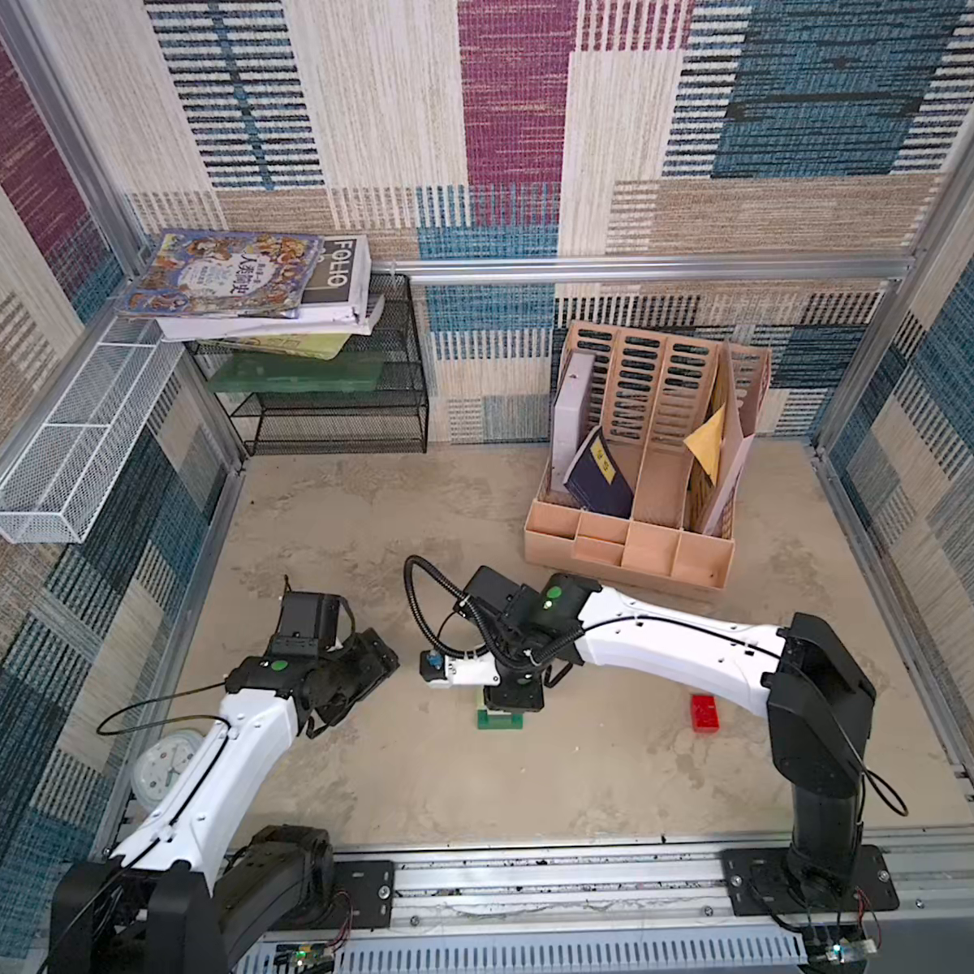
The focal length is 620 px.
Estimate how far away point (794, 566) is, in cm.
105.3
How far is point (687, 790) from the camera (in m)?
0.825
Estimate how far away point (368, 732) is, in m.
0.878
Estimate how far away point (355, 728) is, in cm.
88.3
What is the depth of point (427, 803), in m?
0.820
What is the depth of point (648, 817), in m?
0.806
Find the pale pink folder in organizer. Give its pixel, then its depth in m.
(718, 521), 0.952 m
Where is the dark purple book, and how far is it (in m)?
(596, 478), 1.043 m
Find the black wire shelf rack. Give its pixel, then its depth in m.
(368, 390), 0.952 m
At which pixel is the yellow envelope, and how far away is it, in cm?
(705, 444), 88.0 cm
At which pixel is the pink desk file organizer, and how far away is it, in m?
(652, 436), 1.180 m
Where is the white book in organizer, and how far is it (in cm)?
(571, 404), 99.2 cm
